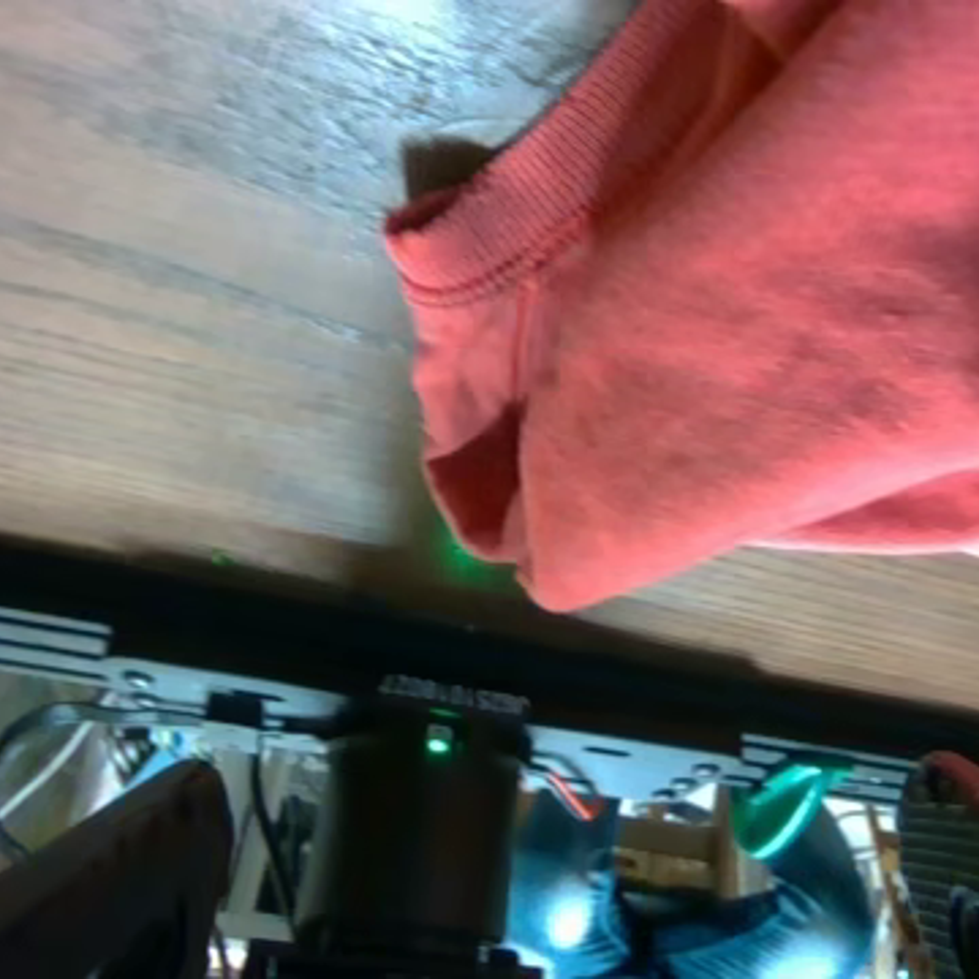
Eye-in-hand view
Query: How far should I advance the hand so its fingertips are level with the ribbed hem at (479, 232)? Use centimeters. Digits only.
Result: 7
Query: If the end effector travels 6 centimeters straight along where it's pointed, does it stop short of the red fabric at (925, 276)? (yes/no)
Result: No
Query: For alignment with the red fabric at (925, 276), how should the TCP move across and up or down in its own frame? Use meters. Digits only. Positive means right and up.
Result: [0.04, 0.05]
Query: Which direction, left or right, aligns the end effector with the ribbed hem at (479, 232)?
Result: left
